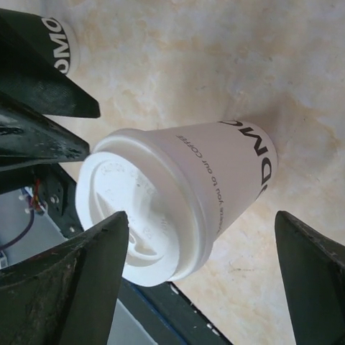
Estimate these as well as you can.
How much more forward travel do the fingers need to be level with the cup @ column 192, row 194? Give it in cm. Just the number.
0.6

